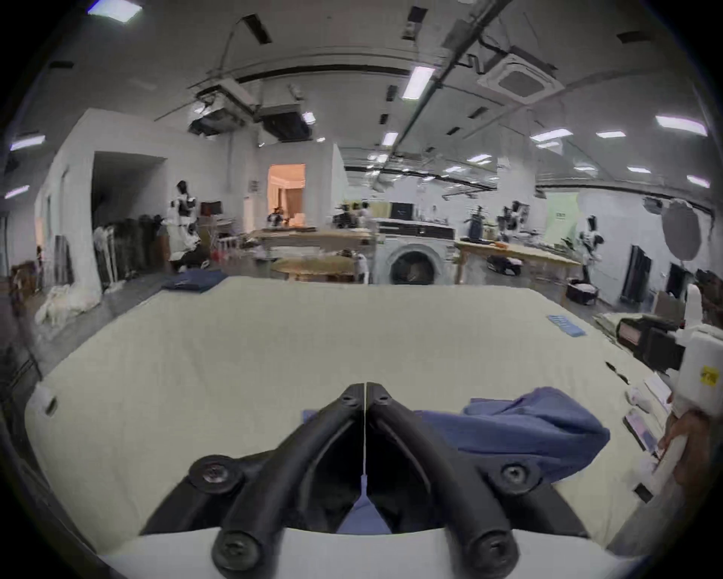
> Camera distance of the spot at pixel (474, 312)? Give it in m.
0.75 m
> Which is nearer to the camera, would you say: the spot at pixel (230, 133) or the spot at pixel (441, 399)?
The spot at pixel (441, 399)
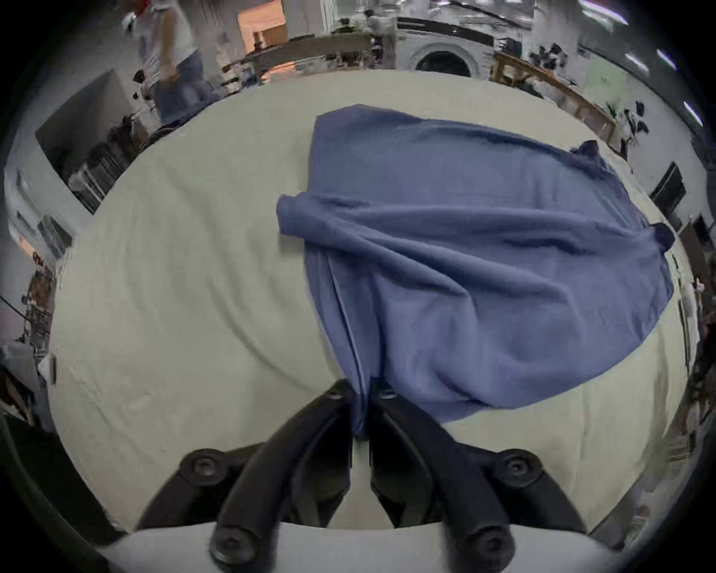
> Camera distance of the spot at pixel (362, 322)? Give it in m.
0.15 m
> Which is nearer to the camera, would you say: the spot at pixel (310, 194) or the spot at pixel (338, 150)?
The spot at pixel (310, 194)
